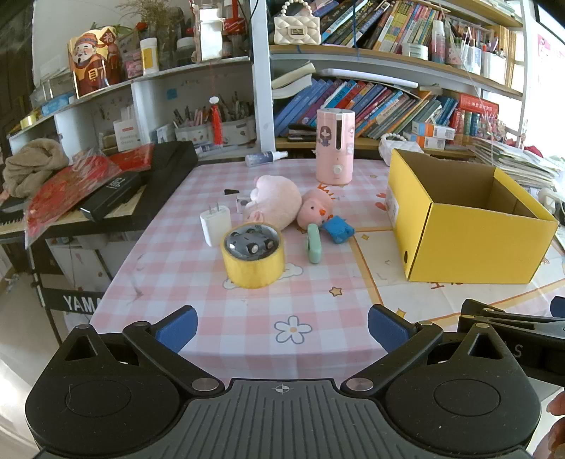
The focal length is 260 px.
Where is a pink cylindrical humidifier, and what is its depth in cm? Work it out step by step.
Location: (334, 147)
Endpoints: (315, 146), (354, 148)
Size in pixels = sqrt((354 - 315)^2 + (148 - 146)^2) = 39 px
Physical size: about 8.3 cm
Distance from the camera = focal length * physical size / size in pixels = 260 * 8.3 / 39 = 55.3 cm
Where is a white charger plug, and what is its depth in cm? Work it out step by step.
Location: (215, 223)
Endpoints: (202, 228), (231, 221)
Size in pixels = sqrt((231 - 202)^2 + (228 - 221)^2) = 30 px
Physical size: about 4.5 cm
Distance from the camera = focal length * physical size / size in pixels = 260 * 4.5 / 30 = 39.0 cm
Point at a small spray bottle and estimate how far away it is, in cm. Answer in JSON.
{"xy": [266, 158], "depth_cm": 68.8}
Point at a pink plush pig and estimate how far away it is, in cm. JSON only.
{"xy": [274, 201], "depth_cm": 39.3}
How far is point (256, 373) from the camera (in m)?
0.249
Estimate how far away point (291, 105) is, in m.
0.724
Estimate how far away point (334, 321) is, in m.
0.284
